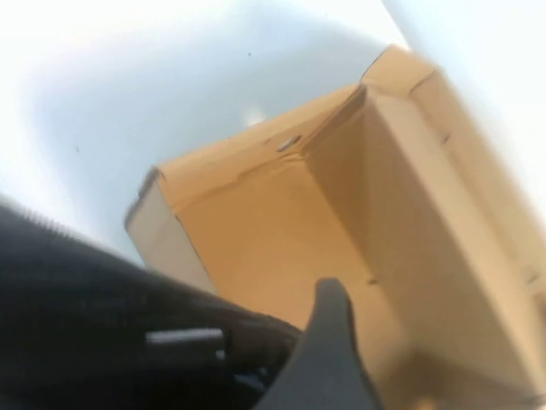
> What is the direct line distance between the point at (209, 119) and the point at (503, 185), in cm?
34 centimeters
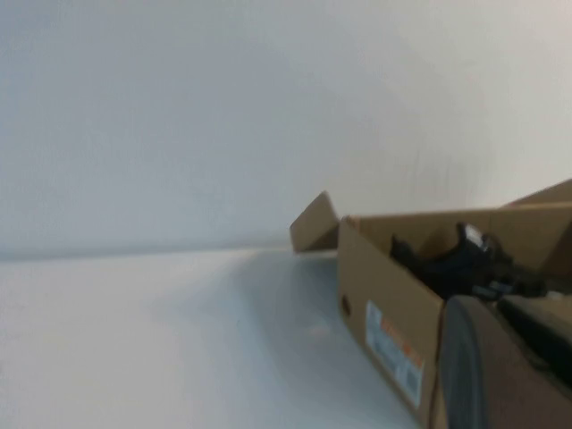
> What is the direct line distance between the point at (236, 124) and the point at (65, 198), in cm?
25 centimeters
